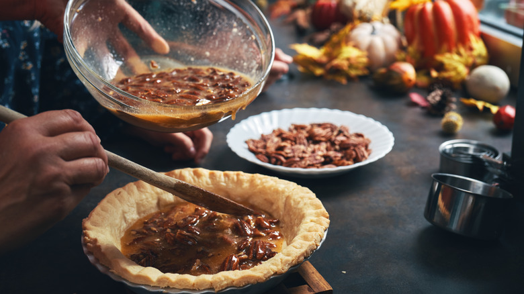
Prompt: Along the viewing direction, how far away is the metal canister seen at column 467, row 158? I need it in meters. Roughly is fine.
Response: 0.88 metres

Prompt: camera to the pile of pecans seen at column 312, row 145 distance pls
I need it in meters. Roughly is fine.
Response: 0.94 metres

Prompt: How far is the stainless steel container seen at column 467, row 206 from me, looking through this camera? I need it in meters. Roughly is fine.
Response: 0.75 metres

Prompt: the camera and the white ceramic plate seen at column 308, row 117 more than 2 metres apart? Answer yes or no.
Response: No

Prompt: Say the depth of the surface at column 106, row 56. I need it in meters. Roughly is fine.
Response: 0.82 metres

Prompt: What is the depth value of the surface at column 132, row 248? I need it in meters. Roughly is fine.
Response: 0.73 metres

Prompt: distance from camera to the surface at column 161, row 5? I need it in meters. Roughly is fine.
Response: 0.86 metres

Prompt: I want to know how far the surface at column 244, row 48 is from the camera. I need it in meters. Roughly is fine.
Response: 0.87 metres

